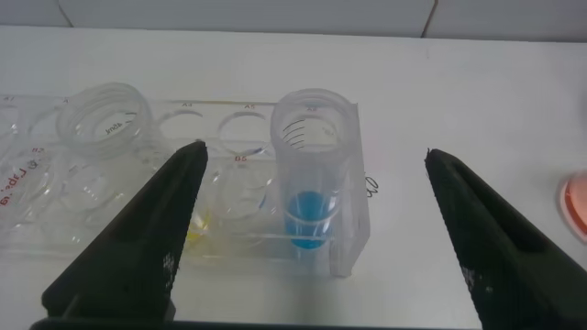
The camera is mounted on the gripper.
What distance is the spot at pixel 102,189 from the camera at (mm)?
210
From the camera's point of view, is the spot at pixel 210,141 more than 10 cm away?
yes
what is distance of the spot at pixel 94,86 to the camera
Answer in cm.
28.8
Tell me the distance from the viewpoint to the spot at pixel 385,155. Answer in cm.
24.3
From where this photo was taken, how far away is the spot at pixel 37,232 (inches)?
8.1
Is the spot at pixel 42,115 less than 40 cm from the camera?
yes
